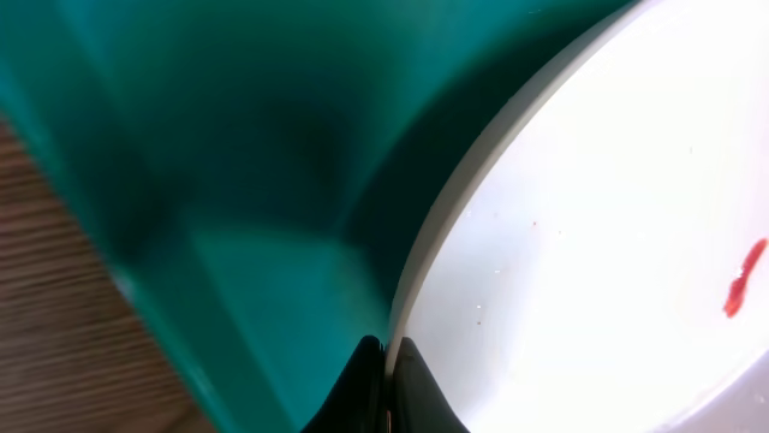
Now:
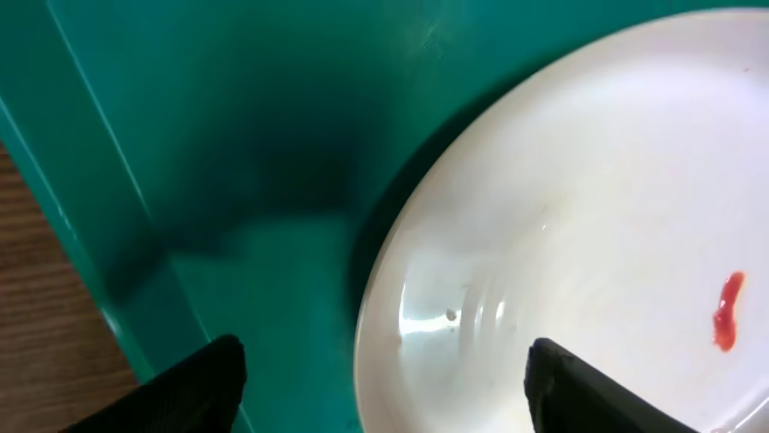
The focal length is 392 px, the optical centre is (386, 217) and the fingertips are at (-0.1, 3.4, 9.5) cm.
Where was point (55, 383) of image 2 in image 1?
[55, 332]
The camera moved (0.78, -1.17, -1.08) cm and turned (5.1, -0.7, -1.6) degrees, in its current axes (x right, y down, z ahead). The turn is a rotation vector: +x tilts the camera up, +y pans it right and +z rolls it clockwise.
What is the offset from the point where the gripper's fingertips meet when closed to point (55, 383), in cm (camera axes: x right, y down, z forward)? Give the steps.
Same point in image 1: (55, 332)
Lens distortion: small
With the camera's turn undone = (55, 332) rotated by (-5.1, 0.7, 1.6) degrees = (50, 360)
Shift in y = 360 - 383 = -23 px
Pixels from centre = 360 - 217 = 143 px
Depth = (focal length · move down - pixels from centre · move ahead) / shift = (392 · (-1.17) - 143 · (-1.08)) / (-23) = (-458.64 - (-154.44)) / (-23) = -304.2 / (-23) = 13.2 cm
Right of the camera ≈ -11.3 cm
Down from the camera ≈ 5.7 cm
Offset = (right, down, depth) - fingertips = (-11.3, 5.7, 13.2) - (-0.1, 3.4, 9.5) = (-11.2, 2.3, 3.7) cm
If I closed now, would that point be between the fingertips? no
